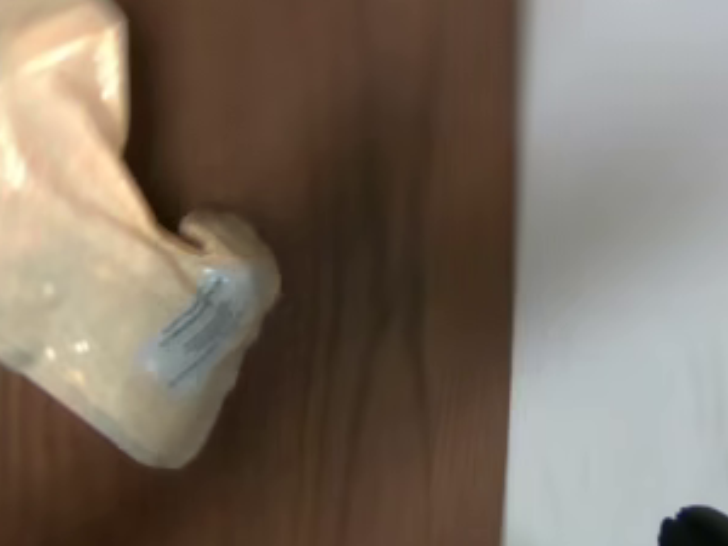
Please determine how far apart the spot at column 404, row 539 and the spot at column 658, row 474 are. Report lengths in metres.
That's roughly 0.151 m.

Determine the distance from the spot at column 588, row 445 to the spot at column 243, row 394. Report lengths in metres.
It's about 0.213 m.

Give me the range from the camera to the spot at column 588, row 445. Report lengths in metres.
The depth is 0.486 m.

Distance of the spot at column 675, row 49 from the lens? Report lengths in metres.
I'd say 0.444 m.

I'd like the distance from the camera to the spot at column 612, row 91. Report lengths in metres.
Somewhere near 0.476 m.

